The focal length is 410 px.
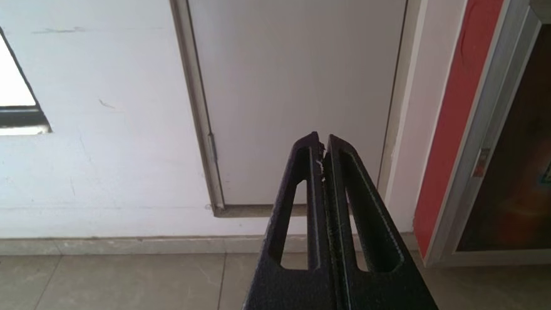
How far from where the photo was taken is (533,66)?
0.80m

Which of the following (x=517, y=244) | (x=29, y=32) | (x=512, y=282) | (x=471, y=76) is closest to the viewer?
(x=471, y=76)

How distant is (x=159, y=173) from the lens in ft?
4.19

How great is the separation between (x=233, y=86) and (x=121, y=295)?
2.680 ft

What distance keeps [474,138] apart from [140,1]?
2.684 feet

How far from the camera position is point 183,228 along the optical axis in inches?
56.72

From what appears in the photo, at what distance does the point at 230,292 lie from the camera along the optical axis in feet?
4.46

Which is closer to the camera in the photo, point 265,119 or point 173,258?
point 265,119

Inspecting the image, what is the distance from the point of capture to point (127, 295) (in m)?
1.37

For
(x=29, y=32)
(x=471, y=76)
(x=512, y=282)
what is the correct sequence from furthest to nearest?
(x=512, y=282)
(x=29, y=32)
(x=471, y=76)

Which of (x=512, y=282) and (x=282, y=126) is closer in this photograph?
(x=282, y=126)

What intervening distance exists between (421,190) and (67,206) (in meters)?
1.16

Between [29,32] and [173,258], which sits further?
[173,258]

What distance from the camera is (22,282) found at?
143.1 centimetres

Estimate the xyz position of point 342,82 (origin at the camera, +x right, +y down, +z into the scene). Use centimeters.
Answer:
(18.0, -19.2, 109.1)

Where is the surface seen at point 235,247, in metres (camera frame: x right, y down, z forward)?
(-0.142, 0.331, 1.468)

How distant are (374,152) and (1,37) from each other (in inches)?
41.88

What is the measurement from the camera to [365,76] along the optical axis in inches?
42.36

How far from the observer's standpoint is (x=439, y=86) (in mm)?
1036

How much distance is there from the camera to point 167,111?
113.3 centimetres

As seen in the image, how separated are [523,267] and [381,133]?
70.8 cm

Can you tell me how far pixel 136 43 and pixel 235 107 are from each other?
300mm

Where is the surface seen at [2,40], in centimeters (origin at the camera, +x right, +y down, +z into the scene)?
(-70.5, -29.6, 107.9)
